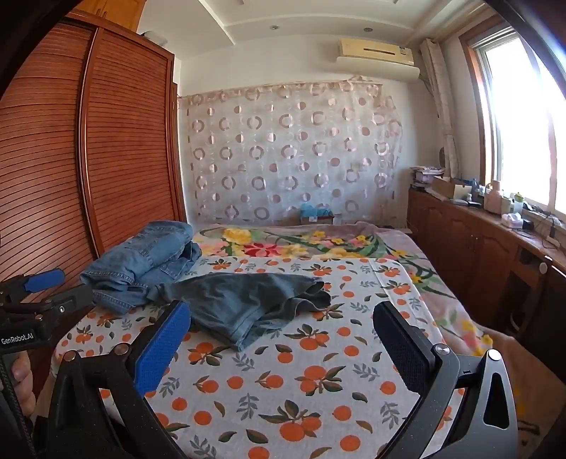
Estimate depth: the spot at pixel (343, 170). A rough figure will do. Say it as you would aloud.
two hundred four centimetres
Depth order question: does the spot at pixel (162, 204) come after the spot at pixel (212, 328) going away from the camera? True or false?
true
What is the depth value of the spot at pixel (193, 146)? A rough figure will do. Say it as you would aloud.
two hundred nine centimetres
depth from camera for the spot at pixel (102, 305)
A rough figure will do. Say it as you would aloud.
thirty-two centimetres
